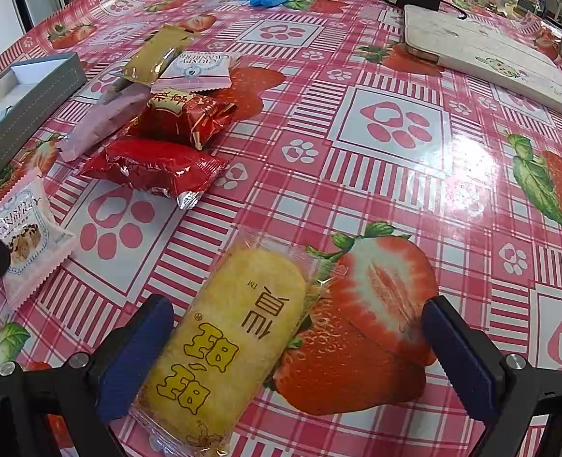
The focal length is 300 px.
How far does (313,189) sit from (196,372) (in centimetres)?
9.9

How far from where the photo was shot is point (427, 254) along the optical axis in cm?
12.4

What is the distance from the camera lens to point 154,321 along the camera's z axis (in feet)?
0.31

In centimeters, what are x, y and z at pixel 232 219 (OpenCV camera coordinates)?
(-2.3, -0.4, 13.8)

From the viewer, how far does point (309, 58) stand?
0.724ft

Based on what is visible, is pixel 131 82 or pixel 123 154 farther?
pixel 131 82

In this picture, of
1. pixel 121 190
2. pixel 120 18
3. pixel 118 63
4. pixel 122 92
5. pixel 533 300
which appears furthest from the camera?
pixel 120 18

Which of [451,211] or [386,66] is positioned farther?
[386,66]

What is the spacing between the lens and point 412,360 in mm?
101

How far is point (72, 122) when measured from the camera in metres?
0.20

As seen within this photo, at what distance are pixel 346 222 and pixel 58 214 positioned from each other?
0.17 m

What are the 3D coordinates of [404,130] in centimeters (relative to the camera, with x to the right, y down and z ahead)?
(7.7, -6.1, 16.7)

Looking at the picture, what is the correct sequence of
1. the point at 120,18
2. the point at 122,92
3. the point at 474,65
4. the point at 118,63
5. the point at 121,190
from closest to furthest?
the point at 121,190 < the point at 122,92 < the point at 474,65 < the point at 118,63 < the point at 120,18

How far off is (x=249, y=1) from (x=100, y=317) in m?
0.42

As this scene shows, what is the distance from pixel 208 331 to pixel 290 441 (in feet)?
0.17

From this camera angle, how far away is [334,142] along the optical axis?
16.2cm

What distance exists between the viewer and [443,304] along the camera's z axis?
0.309ft

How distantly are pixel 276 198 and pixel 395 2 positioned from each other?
0.42 meters

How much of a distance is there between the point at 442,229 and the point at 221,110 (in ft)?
0.44

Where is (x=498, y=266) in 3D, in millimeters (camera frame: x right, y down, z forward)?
(106, 21, 118)

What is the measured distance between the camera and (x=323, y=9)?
30.0 cm

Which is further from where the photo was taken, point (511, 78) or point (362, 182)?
point (511, 78)

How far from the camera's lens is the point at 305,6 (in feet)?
1.01
